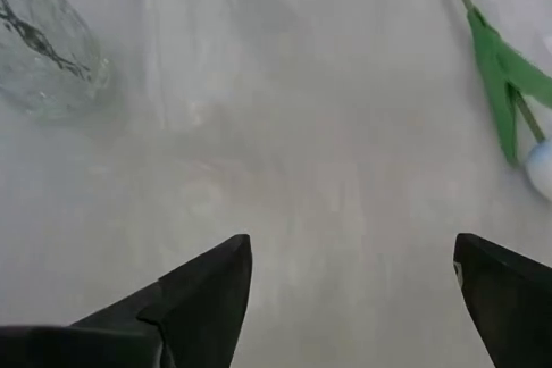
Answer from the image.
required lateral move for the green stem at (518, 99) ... right
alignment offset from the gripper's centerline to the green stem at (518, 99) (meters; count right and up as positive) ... 0.119, 0.029
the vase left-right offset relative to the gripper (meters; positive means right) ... -0.162
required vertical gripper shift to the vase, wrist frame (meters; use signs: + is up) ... 0.059
